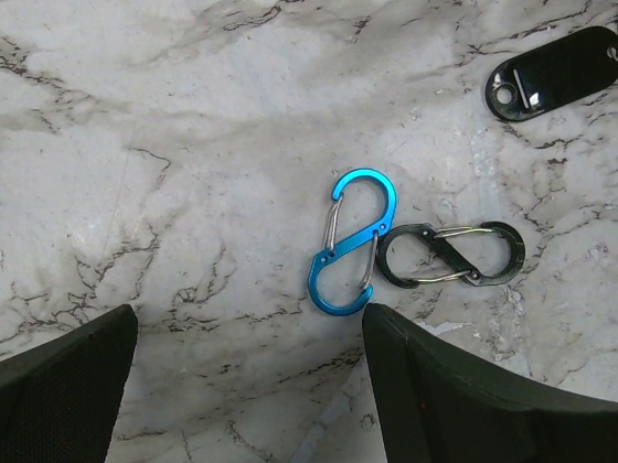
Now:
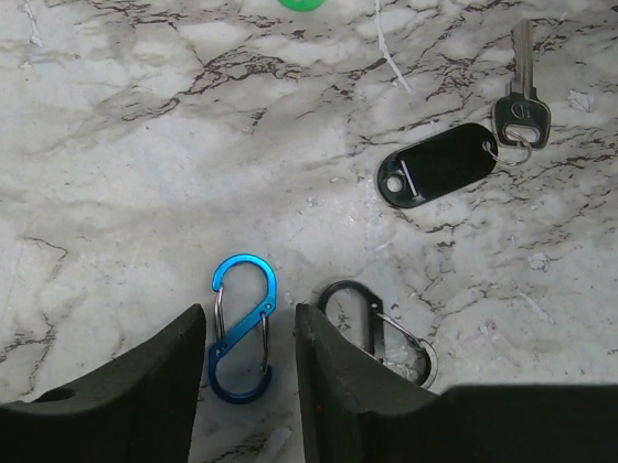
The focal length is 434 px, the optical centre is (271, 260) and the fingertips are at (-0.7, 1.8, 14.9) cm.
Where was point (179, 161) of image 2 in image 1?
[280, 72]
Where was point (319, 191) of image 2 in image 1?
[423, 103]
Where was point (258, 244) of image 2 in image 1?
[359, 157]
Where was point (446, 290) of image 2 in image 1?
[555, 210]
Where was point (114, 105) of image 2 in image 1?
[215, 14]
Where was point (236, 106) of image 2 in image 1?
[339, 14]
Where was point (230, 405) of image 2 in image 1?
[327, 316]
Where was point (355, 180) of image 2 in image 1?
[462, 92]
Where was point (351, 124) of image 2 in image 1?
[459, 31]
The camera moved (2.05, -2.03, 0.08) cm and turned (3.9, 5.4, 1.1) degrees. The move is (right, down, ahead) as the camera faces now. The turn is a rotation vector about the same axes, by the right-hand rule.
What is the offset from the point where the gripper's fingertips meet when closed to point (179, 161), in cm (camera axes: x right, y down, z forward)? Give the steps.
Match in image 1: (280, 72)
Lens distortion: small
Without the rotation = (280, 72) rotated by (-3.9, -5.4, -1.1) degrees = (236, 106)
Parallax in x = 236 - 179 = 57 px
Pixels from centre = 236 - 271 = -35 px
Depth = (focal length · move right - pixels from centre · move ahead) / parallax = (434 · 2.05 - (-35) · 0.08) / 57 = (889.7 - (-2.8)) / 57 = 892.5 / 57 = 15.7 cm
Right of the camera = (x - centre x) · depth / focal length = (179 - 271) · 15.7 / 434 = -3.3 cm
Down from the camera = (y - centre y) · depth / focal length = (161 - 260) · 15.7 / 434 = -3.6 cm
From the fingertips = (right, down, depth) - fingertips = (-3.3, -3.6, 15.7) - (-0.7, 1.8, 14.9) = (-2.6, -5.4, 0.8) cm
Between the fingers? no
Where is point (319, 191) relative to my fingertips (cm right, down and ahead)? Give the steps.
Match in image 1: (423, 103)
Lens distortion: small
Without the rotation = (423, 103) rotated by (-3.9, -5.4, -1.1) degrees = (373, 137)
Parallax in x = 373 - 319 = 54 px
Pixels from centre = 373 - 271 = 102 px
Depth = (focal length · move right - pixels from centre · move ahead) / parallax = (434 · 2.05 - 102 · 0.08) / 54 = (889.7 - 8.16) / 54 = 881.54 / 54 = 16.3 cm
Right of the camera = (x - centre x) · depth / focal length = (319 - 271) · 16.3 / 434 = 1.8 cm
Down from the camera = (y - centre y) · depth / focal length = (191 - 260) · 16.3 / 434 = -2.6 cm
From the fingertips = (right, down, depth) - fingertips = (1.8, -2.6, 16.3) - (-0.7, 1.8, 14.9) = (2.5, -4.4, 1.4) cm
Between the fingers? no
